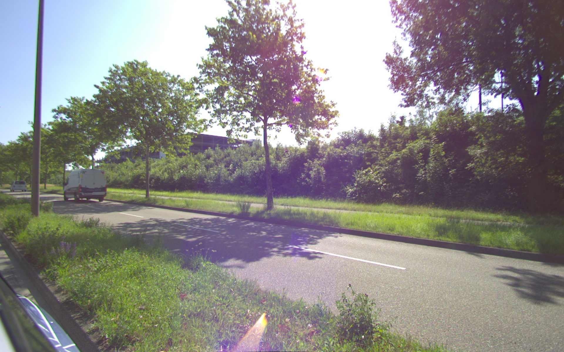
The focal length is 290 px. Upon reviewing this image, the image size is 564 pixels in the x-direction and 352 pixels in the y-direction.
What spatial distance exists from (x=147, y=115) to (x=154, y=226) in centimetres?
1485

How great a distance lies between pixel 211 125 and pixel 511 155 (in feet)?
56.0

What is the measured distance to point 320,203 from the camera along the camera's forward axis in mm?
21263

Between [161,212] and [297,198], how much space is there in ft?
43.2

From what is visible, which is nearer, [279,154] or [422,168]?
[422,168]

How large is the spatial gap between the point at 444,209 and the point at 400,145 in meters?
9.11

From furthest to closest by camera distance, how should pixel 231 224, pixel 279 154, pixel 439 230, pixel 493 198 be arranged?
pixel 279 154 → pixel 493 198 → pixel 231 224 → pixel 439 230

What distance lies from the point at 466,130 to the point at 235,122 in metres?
16.9

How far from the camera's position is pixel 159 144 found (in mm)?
26707

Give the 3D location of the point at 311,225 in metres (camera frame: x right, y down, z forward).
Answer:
(1.22, 1.79, 10.68)

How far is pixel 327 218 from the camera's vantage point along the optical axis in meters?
11.8

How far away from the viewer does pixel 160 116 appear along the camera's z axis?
24.8 metres

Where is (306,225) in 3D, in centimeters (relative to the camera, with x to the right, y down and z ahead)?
(106, 182, 1088)

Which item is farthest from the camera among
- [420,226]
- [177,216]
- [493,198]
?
[493,198]

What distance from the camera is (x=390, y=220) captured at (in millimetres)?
9924

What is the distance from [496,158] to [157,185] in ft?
143

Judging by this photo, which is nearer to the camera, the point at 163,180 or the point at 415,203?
the point at 415,203

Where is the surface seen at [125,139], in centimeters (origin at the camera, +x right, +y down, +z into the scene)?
(-1494, -337, 2882)

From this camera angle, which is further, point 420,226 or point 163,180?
point 163,180

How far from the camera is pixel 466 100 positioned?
1555 cm

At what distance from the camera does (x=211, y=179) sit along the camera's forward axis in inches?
1484

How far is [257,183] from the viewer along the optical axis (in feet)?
101

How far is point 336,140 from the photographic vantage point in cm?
3081
